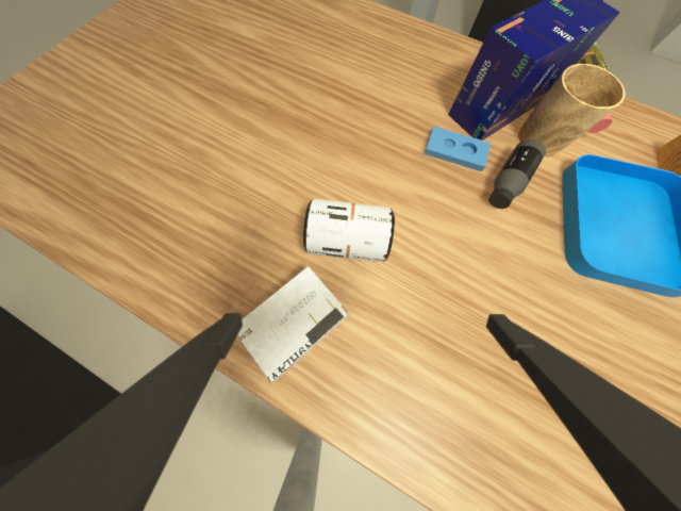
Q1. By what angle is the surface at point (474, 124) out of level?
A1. ~90°

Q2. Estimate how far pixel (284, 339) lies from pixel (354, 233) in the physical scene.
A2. ~15 centimetres

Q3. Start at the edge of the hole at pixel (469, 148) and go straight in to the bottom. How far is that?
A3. ~1 centimetre

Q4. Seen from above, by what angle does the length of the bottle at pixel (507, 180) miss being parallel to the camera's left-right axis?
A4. ~54°

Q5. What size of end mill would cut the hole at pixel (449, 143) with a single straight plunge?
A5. ~2 centimetres

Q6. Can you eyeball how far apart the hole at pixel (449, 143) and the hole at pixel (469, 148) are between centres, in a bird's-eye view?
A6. ~3 centimetres

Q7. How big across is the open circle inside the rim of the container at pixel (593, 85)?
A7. ~8 centimetres

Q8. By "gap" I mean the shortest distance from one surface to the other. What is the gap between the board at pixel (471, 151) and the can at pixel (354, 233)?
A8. ~15 centimetres

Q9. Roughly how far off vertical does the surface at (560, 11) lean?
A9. ~90°

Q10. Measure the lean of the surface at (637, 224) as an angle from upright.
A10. ~90°

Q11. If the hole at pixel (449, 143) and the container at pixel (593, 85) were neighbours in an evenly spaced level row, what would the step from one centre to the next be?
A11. ~17 centimetres

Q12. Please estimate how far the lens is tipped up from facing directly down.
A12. ~20°

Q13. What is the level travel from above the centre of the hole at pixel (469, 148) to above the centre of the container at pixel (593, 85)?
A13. ~14 centimetres

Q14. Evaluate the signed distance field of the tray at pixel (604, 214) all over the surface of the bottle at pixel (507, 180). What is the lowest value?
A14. ~5 centimetres

